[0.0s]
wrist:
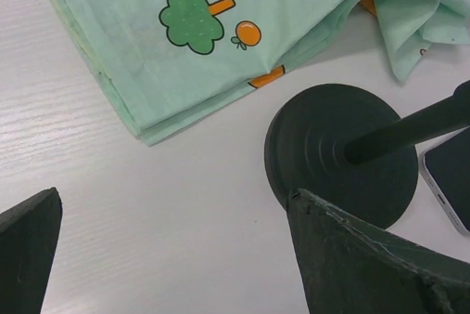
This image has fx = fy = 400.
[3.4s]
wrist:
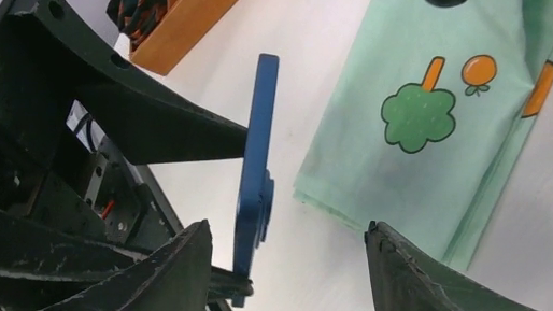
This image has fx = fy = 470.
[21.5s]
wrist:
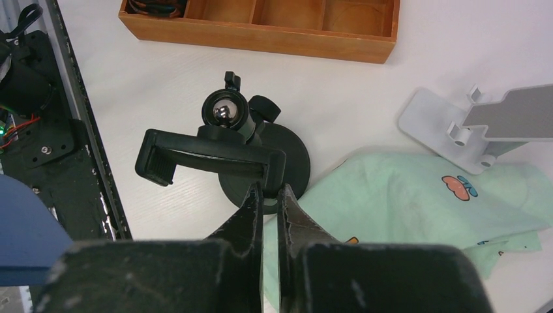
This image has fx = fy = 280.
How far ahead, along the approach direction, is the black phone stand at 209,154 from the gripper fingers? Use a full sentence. In the gripper's forward direction, the gap from the tips to the black phone stand at 209,154 measures 0.2 inches.
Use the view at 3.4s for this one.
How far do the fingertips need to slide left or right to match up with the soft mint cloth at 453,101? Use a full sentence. The TCP must translate sideways to align with the soft mint cloth at 453,101, by 3.7 inches to the right.
